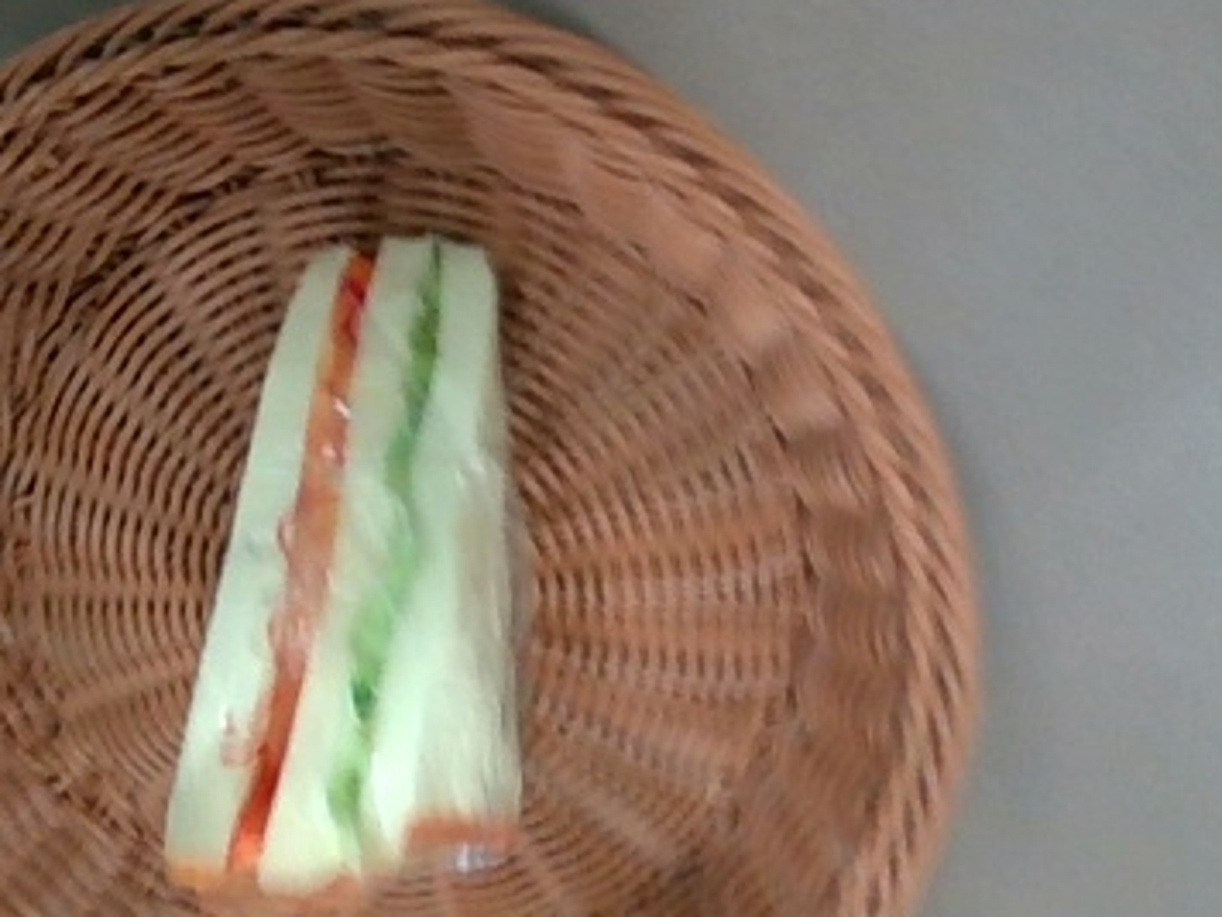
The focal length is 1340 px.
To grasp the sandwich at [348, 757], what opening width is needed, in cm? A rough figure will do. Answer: The span of the sandwich at [348, 757] from edge to edge is 6 centimetres.
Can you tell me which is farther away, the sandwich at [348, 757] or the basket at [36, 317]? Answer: Between the sandwich at [348, 757] and the basket at [36, 317], the greater distance from the camera belongs to the basket.
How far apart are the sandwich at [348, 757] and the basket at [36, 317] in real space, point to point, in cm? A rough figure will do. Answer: Going straight from the sandwich at [348, 757] to the basket at [36, 317] covers 16 centimetres.
